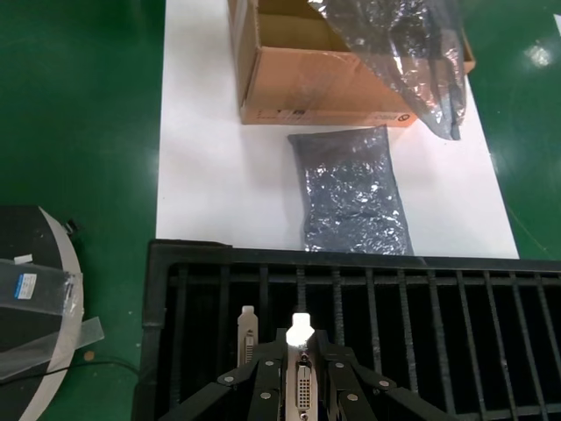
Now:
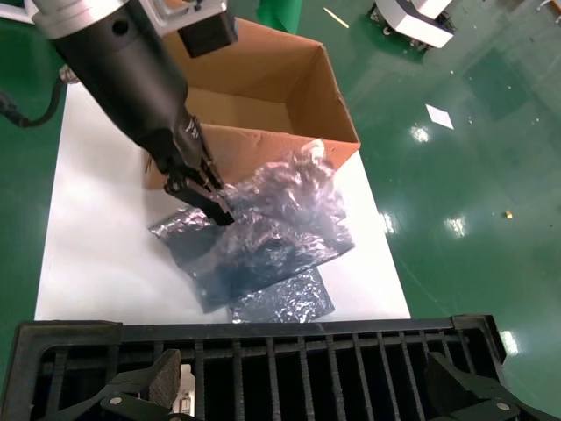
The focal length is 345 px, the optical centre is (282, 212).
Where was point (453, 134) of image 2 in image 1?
out of view
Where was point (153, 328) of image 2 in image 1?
[259, 252]
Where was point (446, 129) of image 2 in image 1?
out of view
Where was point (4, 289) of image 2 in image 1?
[126, 221]
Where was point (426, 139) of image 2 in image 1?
[548, 61]
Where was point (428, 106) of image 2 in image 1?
[556, 17]
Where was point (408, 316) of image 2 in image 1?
[517, 257]
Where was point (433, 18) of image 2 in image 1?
out of view
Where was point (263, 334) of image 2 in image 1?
[363, 264]
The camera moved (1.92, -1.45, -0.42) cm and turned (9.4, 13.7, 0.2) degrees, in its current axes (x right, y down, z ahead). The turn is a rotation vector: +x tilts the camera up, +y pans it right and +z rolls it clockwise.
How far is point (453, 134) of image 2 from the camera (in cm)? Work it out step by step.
In image 1: out of view, so can't triangulate
Estimated depth ≈ 267.5 cm
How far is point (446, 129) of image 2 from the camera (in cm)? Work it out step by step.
In image 1: out of view, so can't triangulate
Estimated depth ≈ 266.2 cm
